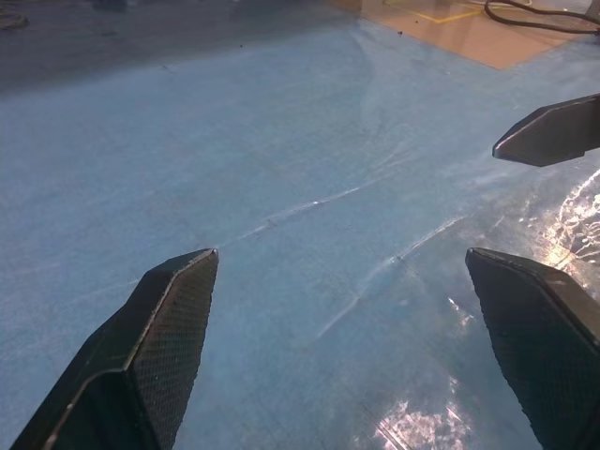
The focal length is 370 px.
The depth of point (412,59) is 44.9 cm.
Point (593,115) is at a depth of 16.6 cm.
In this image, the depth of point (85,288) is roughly 17.2 cm.
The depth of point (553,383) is 6.7 cm.
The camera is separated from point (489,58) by 47.6 cm.
